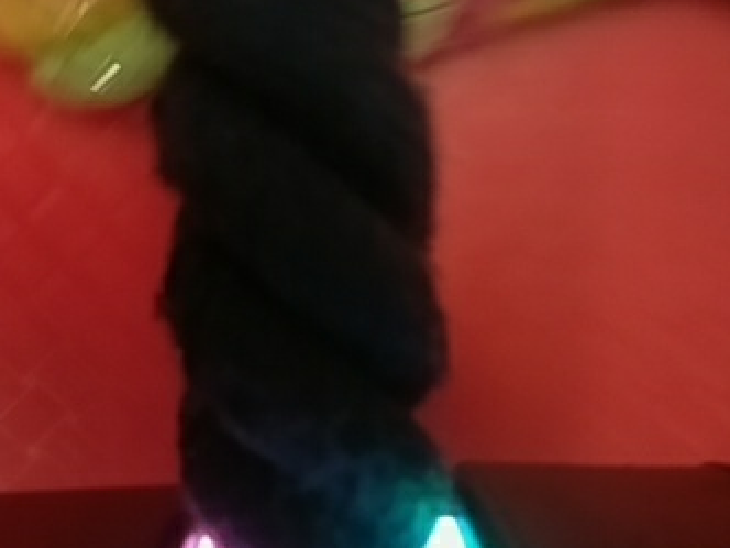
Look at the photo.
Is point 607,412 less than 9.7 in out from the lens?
yep
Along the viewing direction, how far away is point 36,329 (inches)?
4.1
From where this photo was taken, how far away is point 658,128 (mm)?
110
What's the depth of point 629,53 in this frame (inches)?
4.2
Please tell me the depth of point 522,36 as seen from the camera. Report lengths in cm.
10.4
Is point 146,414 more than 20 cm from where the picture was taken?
nope
